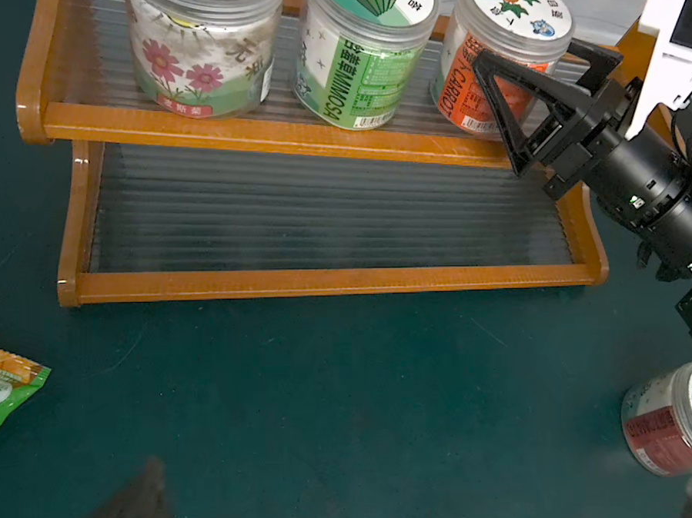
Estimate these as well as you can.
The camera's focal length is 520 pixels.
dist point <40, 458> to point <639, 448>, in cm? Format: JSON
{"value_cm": 47.7}
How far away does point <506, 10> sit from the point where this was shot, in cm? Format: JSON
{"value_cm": 30.1}
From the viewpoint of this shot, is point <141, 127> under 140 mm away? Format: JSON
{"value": false}
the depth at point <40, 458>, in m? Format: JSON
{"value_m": 0.389}
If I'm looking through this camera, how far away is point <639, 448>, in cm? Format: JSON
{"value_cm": 46.3}
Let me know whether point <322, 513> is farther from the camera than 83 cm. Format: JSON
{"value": false}
